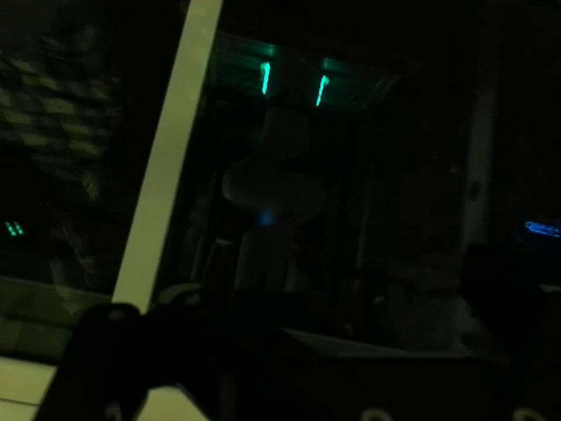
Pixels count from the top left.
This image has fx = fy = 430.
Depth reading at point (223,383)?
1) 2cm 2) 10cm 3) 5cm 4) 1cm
2)
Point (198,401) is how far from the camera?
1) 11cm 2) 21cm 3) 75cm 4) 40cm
1)
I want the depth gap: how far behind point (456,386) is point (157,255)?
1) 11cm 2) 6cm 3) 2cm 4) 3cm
1)
